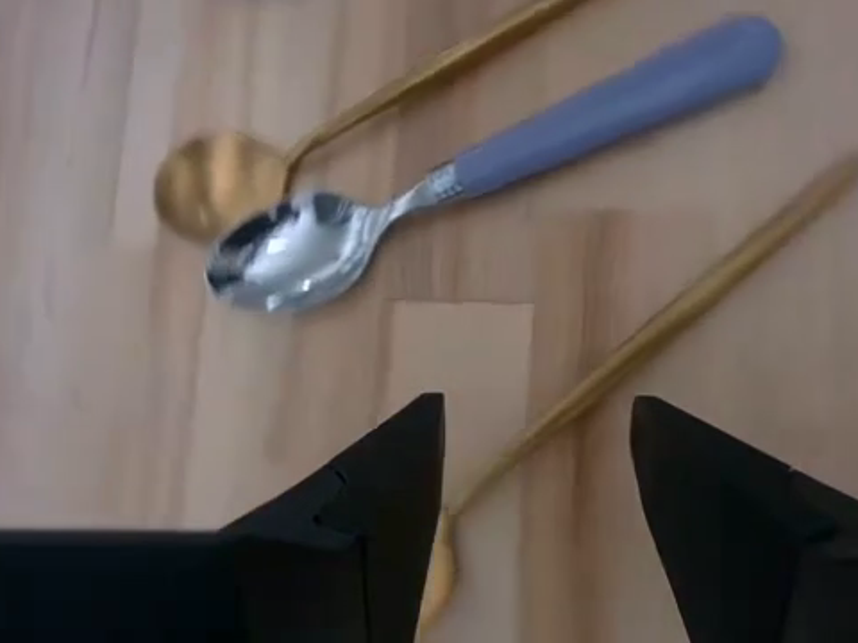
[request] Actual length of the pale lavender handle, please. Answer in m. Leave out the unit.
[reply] 0.088
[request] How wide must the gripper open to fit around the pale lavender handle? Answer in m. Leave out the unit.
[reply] 0.016
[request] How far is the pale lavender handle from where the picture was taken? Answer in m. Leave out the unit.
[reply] 0.144
